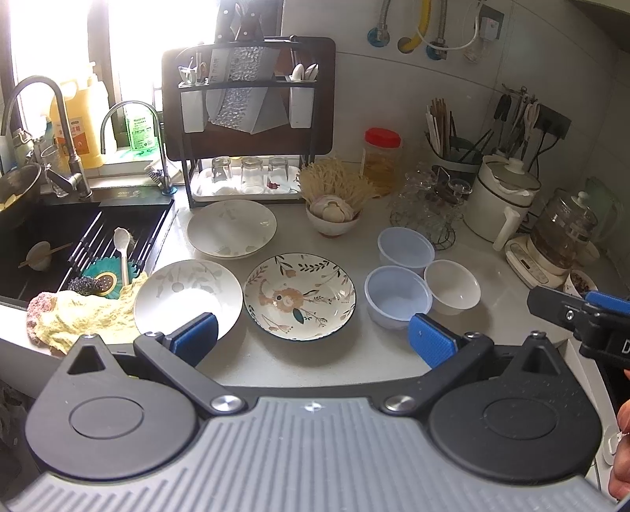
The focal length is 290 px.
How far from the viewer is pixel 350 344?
1.446ft

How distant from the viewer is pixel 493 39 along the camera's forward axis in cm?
55.3

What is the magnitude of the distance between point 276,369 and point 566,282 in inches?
27.40

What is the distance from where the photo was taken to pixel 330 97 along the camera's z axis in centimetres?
64.0

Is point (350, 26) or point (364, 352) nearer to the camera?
point (364, 352)

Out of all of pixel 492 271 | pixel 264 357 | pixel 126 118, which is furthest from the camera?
pixel 126 118

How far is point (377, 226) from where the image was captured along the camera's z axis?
26.61 inches

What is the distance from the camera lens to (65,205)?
63.7 cm

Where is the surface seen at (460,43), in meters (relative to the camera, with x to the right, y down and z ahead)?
(0.383, -0.536, 0.568)

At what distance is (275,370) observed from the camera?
0.396m

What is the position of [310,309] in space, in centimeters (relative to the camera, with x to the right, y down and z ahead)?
(-0.7, 10.0, 47.6)

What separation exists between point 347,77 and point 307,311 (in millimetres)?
555

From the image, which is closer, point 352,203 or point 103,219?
point 352,203

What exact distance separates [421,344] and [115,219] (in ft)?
2.640

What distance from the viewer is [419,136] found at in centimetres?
75.5

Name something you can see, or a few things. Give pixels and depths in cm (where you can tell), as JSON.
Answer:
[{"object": "glass-cup stand", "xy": [427, 205]}, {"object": "dish rack", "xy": [243, 85], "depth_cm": 49.7}, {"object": "small white bowl", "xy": [453, 284], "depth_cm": 53.9}, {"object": "floral plate", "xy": [299, 295], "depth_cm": 49.6}, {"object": "white leaf-pattern plate", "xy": [185, 294], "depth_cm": 47.6}, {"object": "black sink", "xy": [59, 244]}]

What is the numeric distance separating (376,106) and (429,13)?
29.7 centimetres

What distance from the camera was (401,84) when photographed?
0.658 m
